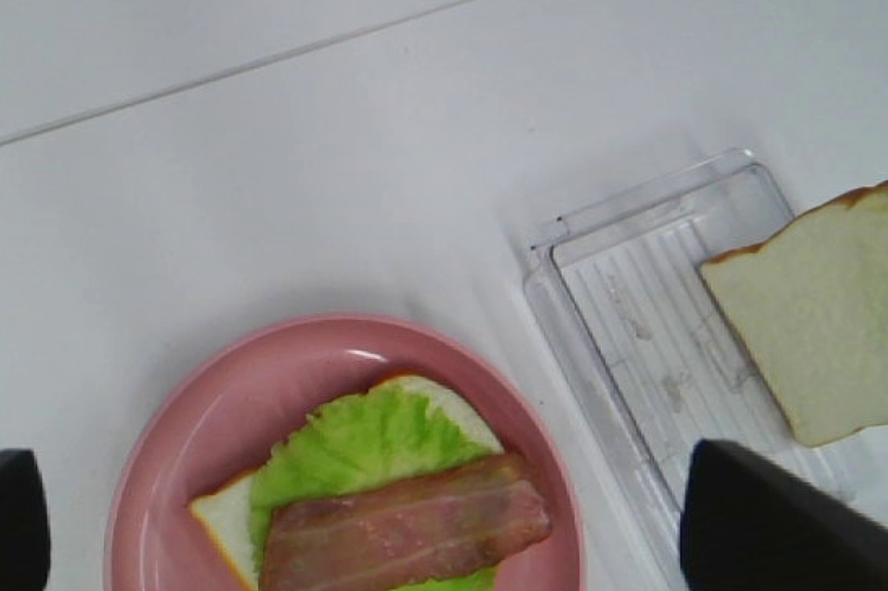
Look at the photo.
<question>The bacon, length end to end? No need to be exact. Reply in plain English.</question>
<answer>Estimated 129 mm.</answer>
<question>Would you mind estimating how wide the bacon is? No need to be exact. Reply in plain English.</question>
<answer>About 42 mm across.</answer>
<question>What is the distance between the camera and the lettuce leaf at (362, 440)? No need to be exact. Reply in plain English.</question>
<answer>That's 361 mm.</answer>
<question>Give me the depth of the bacon. No need to be exact. Reply in plain English.</question>
<answer>344 mm.</answer>
<question>I'm wondering how far the bacon at (344, 549) is from the lettuce leaf at (362, 440). No need to be exact. Reply in plain English.</question>
<answer>About 47 mm, straight-line.</answer>
